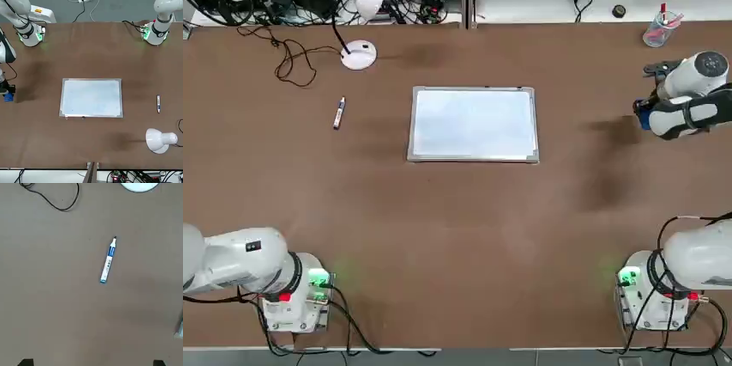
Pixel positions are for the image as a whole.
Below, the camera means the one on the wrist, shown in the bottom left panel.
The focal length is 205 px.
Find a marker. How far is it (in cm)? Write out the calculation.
Location: (107, 261)
Edges: (102, 283), (115, 236)
Size in the image = √((115 − 102)² + (283 − 236)²) = 49 px
Actual size ≈ 13.5 cm
Distance from the camera = focal length × actual size / size in the image = 205 × 13.5 / 49 = 56.5 cm
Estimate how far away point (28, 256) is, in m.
0.580
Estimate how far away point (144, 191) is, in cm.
55.4
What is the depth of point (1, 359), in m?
0.648
